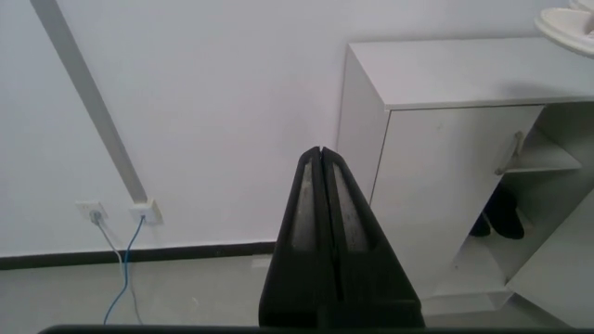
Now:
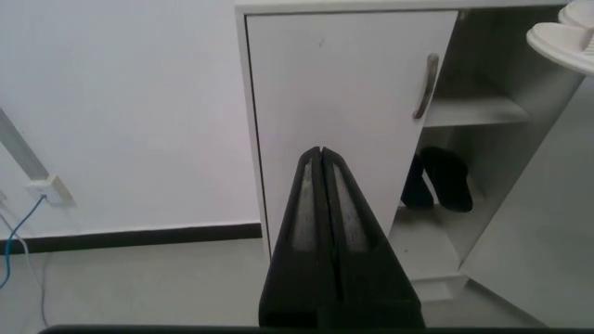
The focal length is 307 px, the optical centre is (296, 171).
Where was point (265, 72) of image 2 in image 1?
[394, 148]
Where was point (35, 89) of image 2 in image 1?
[156, 132]
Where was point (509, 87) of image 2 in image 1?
[560, 136]
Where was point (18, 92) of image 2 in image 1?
[141, 134]
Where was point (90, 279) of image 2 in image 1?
[172, 287]
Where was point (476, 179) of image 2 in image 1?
[524, 209]
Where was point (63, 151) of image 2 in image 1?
[165, 180]
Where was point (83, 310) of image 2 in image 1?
[170, 314]
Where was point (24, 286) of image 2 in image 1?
[116, 292]
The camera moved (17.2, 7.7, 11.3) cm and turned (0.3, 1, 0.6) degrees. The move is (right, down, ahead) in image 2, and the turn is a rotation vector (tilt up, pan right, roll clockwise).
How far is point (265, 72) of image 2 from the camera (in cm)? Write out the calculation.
Same point in image 1: (394, 148)
Lens distortion: small
Without the rotation = (394, 148) rotated by (-0.3, -1, -0.6) degrees = (388, 149)
Parallax in x = 388 - 265 = 123 px
Pixels from centre = 388 - 296 = 92 px
Depth = (focal length * move right - pixels from centre * move ahead) / parallax = (307 * 17.2 - 92 * 11.3) / 123 = (5280.4 - 1039.6) / 123 = 4240.8 / 123 = 34.5 cm
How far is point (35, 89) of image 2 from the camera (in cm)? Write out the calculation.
Same point in image 1: (156, 132)
Lens distortion: small
Without the rotation = (156, 132) rotated by (-0.3, -1, -0.6) degrees = (149, 135)
Parallax in x = 149 - 35 = 114 px
Pixels from centre = 149 - 296 = -147 px
Depth = (focal length * move right - pixels from centre * move ahead) / parallax = (307 * 17.2 - (-147) * 11.3) / 114 = (5280.4 - (-1661.1)) / 114 = 6941.5 / 114 = 60.9 cm
